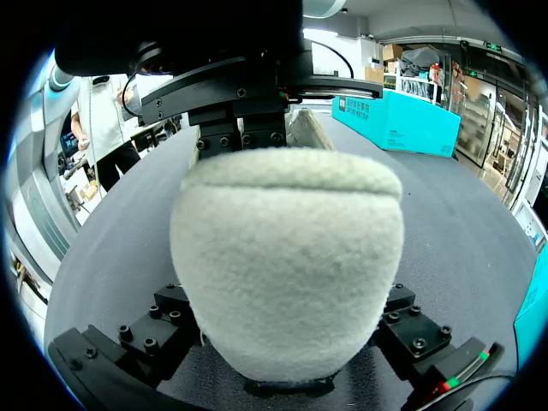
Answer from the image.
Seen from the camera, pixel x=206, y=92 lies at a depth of 61 mm.
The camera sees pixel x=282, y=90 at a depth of 69 mm.
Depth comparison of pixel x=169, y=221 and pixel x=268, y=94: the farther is pixel x=169, y=221.
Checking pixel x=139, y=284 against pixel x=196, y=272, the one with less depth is pixel x=196, y=272.
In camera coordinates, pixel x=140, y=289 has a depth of 116 mm.
